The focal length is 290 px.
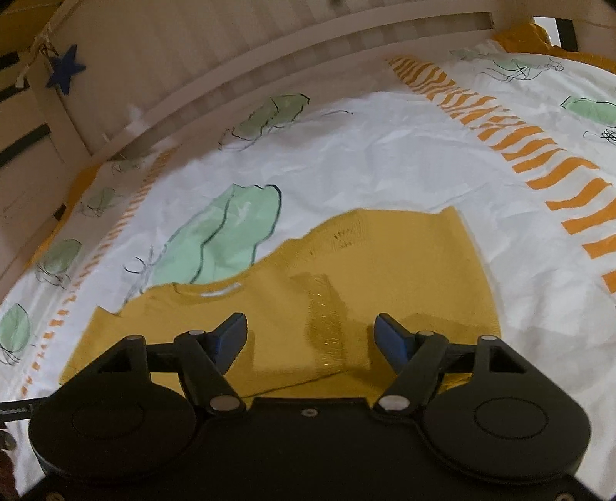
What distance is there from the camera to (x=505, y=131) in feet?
0.86

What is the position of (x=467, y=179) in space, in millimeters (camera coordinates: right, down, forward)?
(143, -69, 232)

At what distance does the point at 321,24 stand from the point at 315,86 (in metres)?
0.23

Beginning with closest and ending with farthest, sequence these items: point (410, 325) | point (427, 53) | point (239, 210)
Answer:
point (410, 325), point (239, 210), point (427, 53)

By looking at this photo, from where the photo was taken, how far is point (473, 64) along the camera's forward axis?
457mm

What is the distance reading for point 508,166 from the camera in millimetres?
221

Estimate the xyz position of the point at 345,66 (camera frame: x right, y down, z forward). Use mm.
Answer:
(106, -580, 753)

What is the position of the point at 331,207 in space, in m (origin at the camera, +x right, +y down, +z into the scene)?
(0.019, -0.045, 0.280)

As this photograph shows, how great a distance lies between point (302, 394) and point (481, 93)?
1.664 feet

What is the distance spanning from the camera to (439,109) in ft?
1.28

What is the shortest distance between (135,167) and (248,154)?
1.968ft

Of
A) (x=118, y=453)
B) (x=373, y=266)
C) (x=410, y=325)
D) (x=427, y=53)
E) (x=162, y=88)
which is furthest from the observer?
(x=162, y=88)

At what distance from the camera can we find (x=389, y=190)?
0.27 m

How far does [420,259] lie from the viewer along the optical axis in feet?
0.60

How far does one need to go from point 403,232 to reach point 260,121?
2.050ft

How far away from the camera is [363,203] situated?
268 millimetres

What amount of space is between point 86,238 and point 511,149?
930 mm

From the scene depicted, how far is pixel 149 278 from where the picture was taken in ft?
1.17

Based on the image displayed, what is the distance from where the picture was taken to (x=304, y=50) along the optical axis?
0.76 metres

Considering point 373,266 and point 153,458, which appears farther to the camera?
point 373,266

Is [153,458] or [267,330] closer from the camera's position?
[153,458]

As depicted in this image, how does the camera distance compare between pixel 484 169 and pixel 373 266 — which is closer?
pixel 373 266

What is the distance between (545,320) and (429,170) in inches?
7.58
